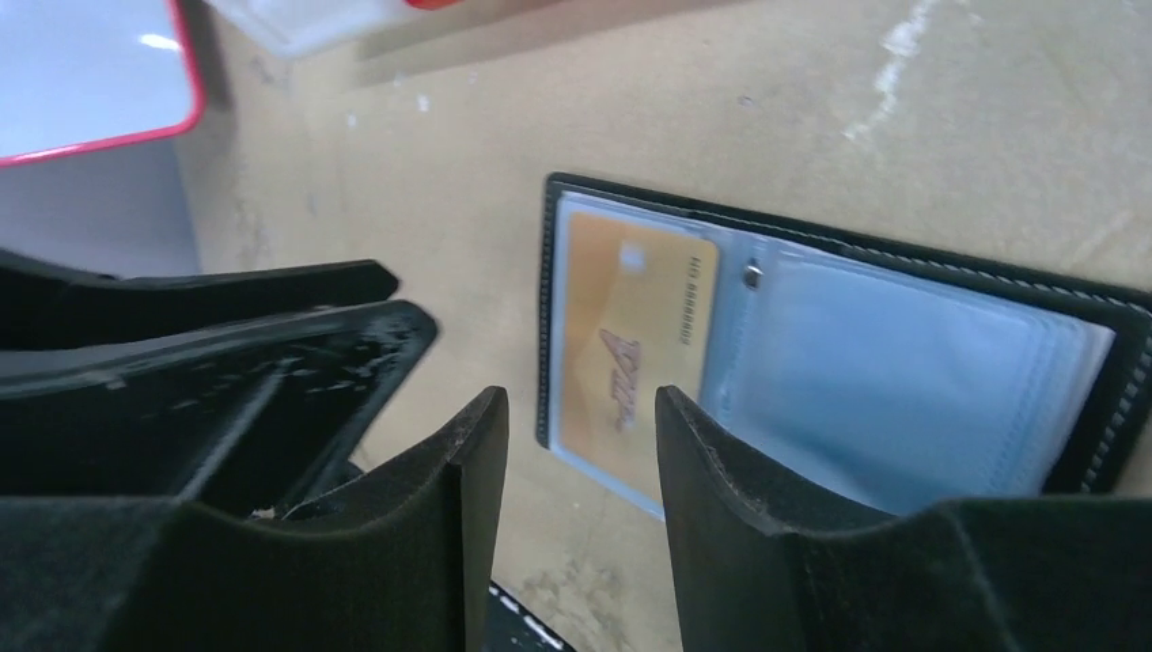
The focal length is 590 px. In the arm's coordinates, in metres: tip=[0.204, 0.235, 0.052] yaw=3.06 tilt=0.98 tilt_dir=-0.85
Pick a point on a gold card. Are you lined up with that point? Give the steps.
Gold card: pixel (641, 268)
Going straight down, the gripper lands at: (667, 366)
Offset right in the image ≈ -0.010 m
Offset up in the image ≈ 0.027 m
Image right, in the arm's axes = (cos(yaw), sin(yaw)) = (cos(3.06), sin(3.06)) = (-0.997, 0.082)
Image up, in the arm's axes = (-sin(yaw), cos(yaw)) = (-0.082, -0.997)
Move = offset right × image right + offset up × image up = -0.010 × (-0.997, 0.082) + 0.027 × (-0.082, -0.997) = (0.008, -0.028) m
New position = tip + move = (0.204, 0.235) + (0.008, -0.028) = (0.212, 0.207) m
Length of the move = √(0.008² + (-0.028)²) = 0.029 m
Lined up (within 0.02 m)? 0.029 ≥ 0.02, so no
